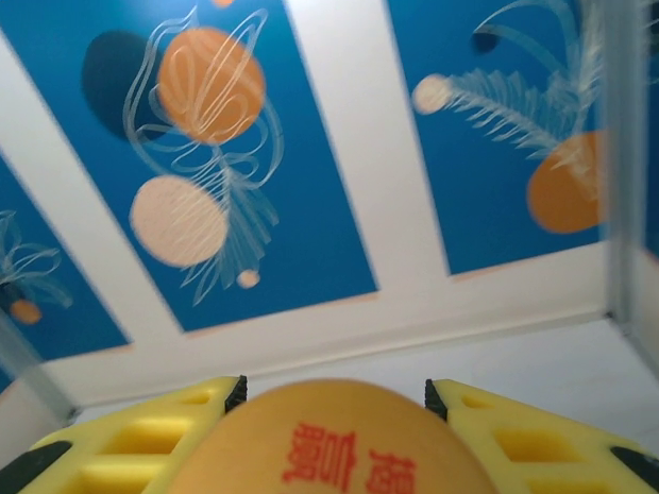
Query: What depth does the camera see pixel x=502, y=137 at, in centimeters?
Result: Looks like 61 cm.
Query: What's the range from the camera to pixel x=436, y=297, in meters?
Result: Close to 0.75 m.
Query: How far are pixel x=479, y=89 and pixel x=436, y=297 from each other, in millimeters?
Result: Around 357 mm, point to point.
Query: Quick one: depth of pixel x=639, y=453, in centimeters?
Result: Pixel x=639, y=453 sits about 6 cm away.
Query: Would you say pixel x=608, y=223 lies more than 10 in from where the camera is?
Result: Yes.
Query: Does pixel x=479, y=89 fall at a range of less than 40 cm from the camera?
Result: No.
